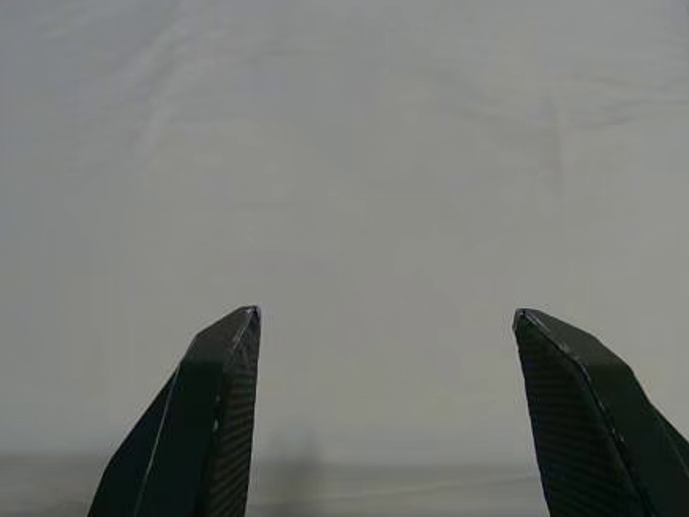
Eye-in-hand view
* **sensor-to-point 261,22 distance (centimetres):** 48.2
* **point 564,509 vs point 414,345 closest:** point 564,509
* **viewer distance to point 30,307 (centimetres):** 33.5
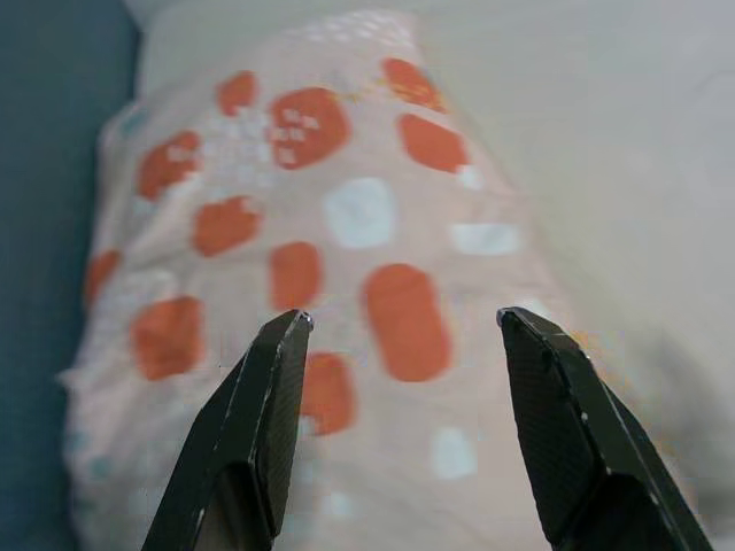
* **sensor-to-pillow seen at 332,253 distance (centimetres):** 29.2
* **point 473,256 vs point 37,249 closest:** point 473,256
* **viewer distance to point 17,444 (centimetres):** 29.7
